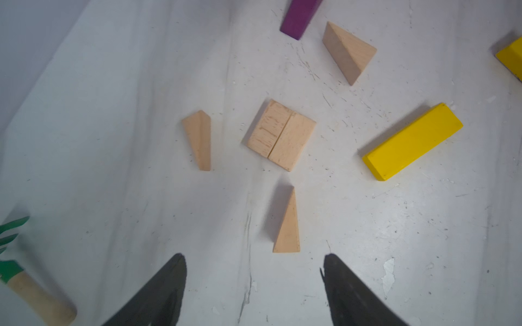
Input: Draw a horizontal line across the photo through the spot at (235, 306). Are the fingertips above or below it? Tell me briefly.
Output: The fingertips appear above the spot at (235, 306) in the photo.
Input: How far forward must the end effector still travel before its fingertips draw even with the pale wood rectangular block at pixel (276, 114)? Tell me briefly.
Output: Around 5.8 inches forward.
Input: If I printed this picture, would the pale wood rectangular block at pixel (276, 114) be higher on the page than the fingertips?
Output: Yes.
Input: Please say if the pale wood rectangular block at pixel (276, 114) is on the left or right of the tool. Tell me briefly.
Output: The answer is right.
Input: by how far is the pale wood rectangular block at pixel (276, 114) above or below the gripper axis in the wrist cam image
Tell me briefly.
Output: Roughly 1.5 inches up.
